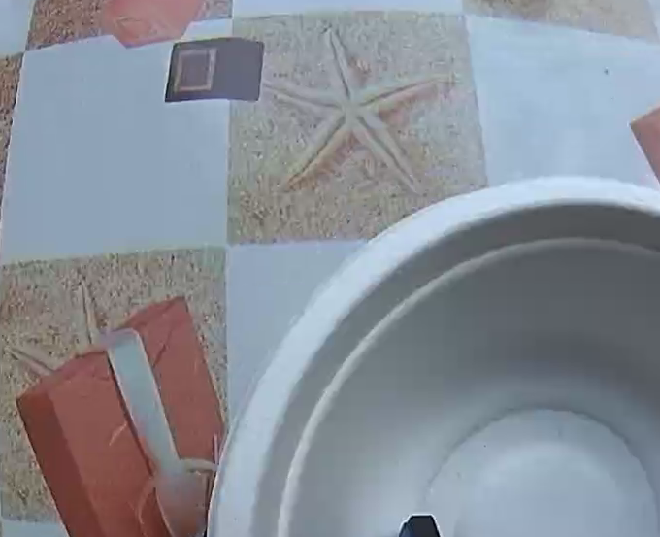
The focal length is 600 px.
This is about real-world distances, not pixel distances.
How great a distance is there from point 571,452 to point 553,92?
0.301ft

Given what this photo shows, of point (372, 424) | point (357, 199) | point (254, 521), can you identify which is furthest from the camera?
point (357, 199)

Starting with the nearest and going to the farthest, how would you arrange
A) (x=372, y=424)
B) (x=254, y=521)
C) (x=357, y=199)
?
(x=254, y=521) < (x=372, y=424) < (x=357, y=199)

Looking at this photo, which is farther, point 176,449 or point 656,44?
point 656,44

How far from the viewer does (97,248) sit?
139 mm

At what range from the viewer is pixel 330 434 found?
0.101 m

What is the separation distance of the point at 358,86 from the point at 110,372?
3.63 inches

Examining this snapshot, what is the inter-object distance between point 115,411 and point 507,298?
9.1 centimetres

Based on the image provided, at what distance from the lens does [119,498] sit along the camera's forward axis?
0.416ft

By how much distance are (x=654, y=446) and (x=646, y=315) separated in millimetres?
34

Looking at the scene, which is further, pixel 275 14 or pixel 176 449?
pixel 275 14

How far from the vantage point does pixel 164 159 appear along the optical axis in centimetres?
14.3

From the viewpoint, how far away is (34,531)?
0.409 ft

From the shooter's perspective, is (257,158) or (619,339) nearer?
(619,339)

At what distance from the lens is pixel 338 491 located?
104mm

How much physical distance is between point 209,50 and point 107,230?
54 mm

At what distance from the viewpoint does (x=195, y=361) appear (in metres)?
0.133

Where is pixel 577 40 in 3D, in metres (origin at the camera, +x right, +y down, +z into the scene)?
(0.068, -0.067, 0.151)

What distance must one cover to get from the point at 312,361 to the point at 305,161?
65 mm

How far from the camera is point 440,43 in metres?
0.149

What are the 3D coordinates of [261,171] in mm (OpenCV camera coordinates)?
(-16, -24, 142)

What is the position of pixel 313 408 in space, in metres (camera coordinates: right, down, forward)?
(-0.003, 0.023, 0.095)

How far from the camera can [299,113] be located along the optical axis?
0.146 m
